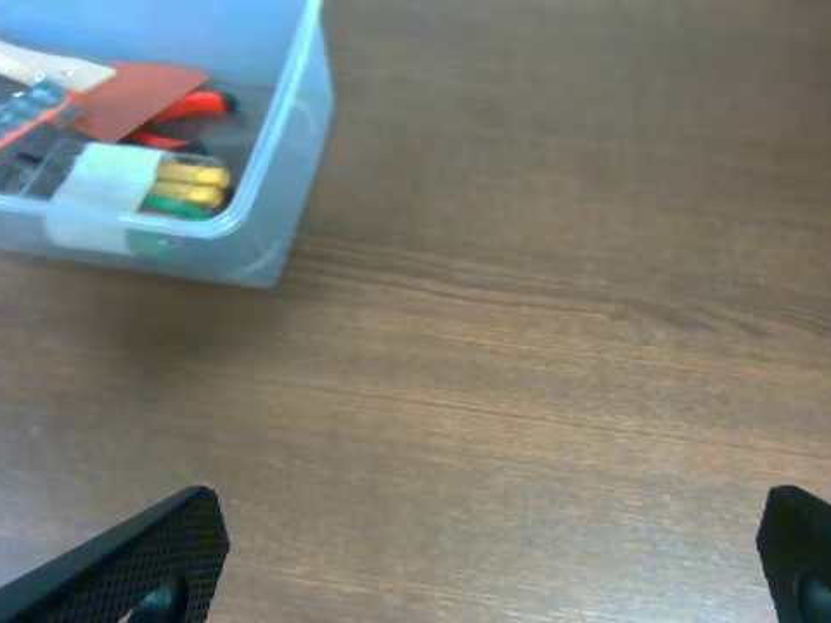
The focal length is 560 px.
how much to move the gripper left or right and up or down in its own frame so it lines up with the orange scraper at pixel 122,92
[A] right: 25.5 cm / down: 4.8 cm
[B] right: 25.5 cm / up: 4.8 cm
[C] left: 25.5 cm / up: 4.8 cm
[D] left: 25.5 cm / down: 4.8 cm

C

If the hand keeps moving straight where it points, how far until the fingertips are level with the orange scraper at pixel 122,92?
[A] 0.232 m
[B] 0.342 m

B

